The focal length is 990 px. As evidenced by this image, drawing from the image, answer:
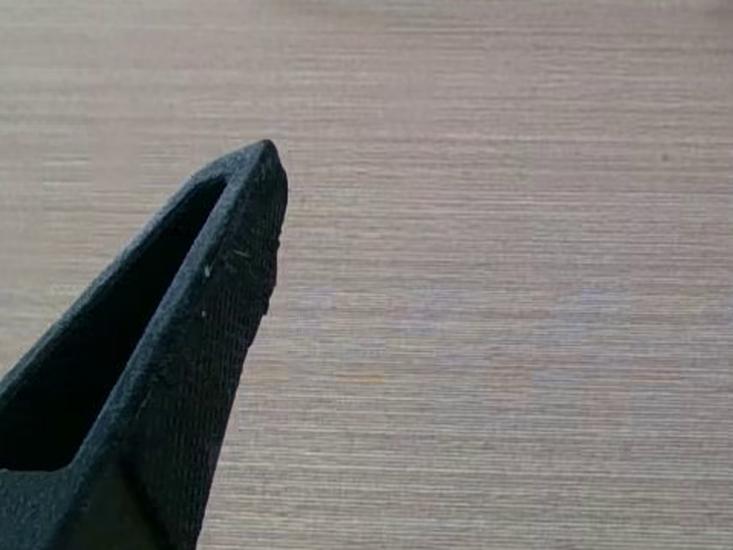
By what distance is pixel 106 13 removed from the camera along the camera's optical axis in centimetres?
26.5

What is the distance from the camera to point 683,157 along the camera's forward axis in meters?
0.192

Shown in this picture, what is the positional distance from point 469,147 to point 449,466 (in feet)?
0.245

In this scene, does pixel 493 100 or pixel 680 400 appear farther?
pixel 493 100

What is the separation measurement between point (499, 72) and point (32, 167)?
10.3cm

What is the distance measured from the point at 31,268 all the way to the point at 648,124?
0.127 meters

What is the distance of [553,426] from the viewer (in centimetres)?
16.0

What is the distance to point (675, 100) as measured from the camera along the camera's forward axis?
0.204m

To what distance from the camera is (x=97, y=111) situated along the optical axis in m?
0.240

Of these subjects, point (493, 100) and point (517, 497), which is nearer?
point (517, 497)

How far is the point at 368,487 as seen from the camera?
0.530 ft

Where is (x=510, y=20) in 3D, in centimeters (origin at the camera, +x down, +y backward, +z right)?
(-6.2, -23.4, 3.5)

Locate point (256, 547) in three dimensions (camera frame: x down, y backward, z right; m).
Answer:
(0.041, -0.160, -0.016)

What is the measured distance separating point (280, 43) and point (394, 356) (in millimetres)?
100

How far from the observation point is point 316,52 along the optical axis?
0.240 meters

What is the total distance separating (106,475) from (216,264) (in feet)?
0.089

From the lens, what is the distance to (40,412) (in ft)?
0.283

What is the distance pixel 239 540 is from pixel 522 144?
3.76 inches

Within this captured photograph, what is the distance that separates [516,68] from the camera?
221mm

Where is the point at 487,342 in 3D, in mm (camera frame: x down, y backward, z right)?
(12, -174, 22)

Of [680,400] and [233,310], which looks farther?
[680,400]

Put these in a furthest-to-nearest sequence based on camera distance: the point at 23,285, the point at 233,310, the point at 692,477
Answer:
the point at 23,285 → the point at 692,477 → the point at 233,310

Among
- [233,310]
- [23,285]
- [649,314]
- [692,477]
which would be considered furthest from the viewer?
[23,285]
